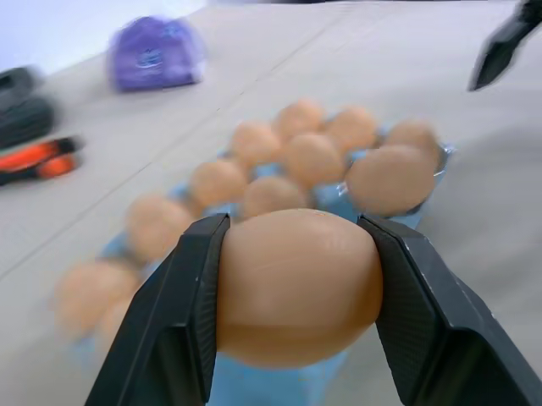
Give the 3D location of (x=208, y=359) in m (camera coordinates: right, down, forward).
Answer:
(-0.013, 0.032, 0.069)

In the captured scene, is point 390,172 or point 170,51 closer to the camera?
point 390,172

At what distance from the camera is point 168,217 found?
0.191 metres

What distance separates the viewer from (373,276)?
0.271 feet

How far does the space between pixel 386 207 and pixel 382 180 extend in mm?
16

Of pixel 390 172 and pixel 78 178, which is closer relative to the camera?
pixel 390 172

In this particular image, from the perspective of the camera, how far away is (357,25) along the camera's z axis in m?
0.592

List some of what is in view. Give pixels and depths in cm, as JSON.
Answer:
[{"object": "egg", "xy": [295, 282], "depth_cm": 7.9}]

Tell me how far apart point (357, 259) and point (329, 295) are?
0.012m

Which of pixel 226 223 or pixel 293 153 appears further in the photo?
pixel 293 153

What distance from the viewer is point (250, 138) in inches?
9.44

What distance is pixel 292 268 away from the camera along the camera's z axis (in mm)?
80

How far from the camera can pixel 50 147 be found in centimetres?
33.7

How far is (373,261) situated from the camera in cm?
8.4

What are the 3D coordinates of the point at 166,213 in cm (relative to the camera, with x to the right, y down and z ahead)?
(-6.0, 0.5, 19.1)

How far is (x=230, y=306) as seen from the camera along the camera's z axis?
0.079m

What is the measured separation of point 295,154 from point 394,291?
15.1cm

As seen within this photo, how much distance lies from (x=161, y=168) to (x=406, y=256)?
0.297 metres
